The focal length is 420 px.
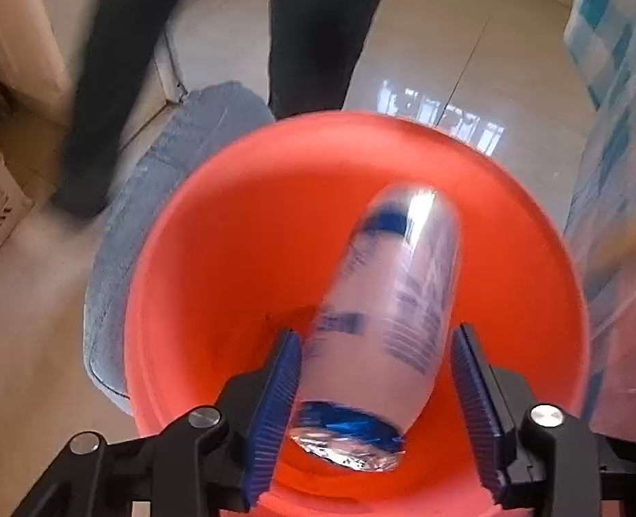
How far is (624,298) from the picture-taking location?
150 millimetres

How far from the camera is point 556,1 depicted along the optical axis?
4.346ft

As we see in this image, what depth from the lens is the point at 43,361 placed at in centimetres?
64.1

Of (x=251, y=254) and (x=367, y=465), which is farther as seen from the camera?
(x=251, y=254)

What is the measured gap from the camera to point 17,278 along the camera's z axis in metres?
0.709

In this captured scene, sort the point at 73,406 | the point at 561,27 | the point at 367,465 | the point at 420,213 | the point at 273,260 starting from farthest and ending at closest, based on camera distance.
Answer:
the point at 561,27, the point at 73,406, the point at 273,260, the point at 420,213, the point at 367,465

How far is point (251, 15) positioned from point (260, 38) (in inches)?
5.37

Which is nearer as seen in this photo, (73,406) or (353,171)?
(353,171)

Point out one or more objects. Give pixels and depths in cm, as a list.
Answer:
- red bucket (218, 263): 21.5 cm

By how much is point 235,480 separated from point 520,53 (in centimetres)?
139.1

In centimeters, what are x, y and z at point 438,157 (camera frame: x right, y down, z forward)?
(6.6, -5.6, 22.0)

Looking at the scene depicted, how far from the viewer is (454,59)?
1054 mm

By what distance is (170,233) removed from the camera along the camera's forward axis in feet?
0.597

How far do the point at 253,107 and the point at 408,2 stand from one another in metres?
1.196

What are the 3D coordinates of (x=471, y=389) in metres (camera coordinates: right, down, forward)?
(0.035, 0.031, 0.090)

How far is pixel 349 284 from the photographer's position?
118mm

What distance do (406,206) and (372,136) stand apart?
0.334 ft

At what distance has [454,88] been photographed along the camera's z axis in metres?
0.993
